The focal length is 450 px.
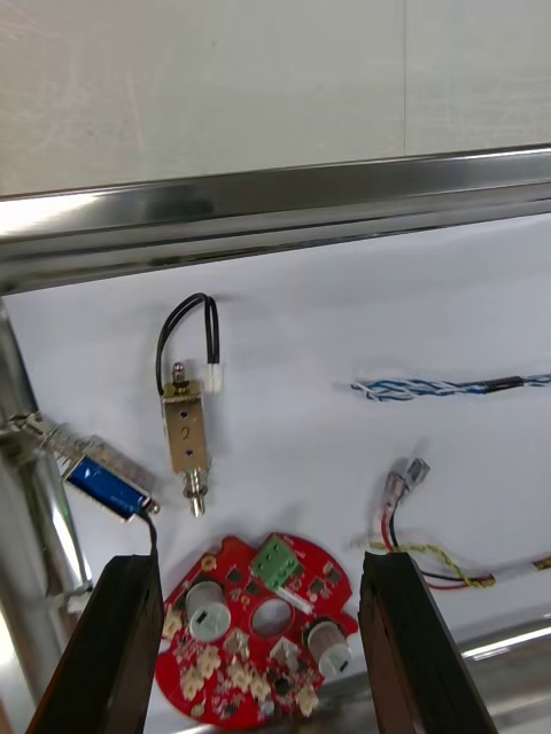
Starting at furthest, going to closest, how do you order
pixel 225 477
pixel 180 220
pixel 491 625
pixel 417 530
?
pixel 491 625 → pixel 417 530 → pixel 225 477 → pixel 180 220

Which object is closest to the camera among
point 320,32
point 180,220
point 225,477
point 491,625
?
point 180,220

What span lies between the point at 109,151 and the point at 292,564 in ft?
0.558

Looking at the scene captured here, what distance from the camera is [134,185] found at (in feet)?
0.406

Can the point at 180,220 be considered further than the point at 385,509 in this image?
No

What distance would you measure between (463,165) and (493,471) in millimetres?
141

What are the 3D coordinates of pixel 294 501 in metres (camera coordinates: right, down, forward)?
(0.013, 0.062, 0.192)

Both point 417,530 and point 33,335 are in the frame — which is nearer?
point 33,335

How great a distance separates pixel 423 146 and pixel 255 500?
0.504 feet

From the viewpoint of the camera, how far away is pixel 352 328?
0.177 metres

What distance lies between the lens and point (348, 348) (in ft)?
0.587

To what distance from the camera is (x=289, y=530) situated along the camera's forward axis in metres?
0.195

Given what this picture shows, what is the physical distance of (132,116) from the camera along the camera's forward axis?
0.479ft

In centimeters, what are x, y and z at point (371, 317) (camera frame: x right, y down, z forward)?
(4.2, -1.5, 17.7)

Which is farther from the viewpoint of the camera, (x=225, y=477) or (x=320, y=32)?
(x=225, y=477)

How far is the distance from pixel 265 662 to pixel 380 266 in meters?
0.177

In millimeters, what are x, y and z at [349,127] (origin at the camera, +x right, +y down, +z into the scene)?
(30, -81, 160)

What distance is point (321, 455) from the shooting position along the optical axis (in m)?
0.189

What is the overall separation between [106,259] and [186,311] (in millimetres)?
32

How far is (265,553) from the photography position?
188 millimetres

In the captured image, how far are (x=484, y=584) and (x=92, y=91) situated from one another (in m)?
0.270

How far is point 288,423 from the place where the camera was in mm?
182

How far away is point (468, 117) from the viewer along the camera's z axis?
0.549 feet
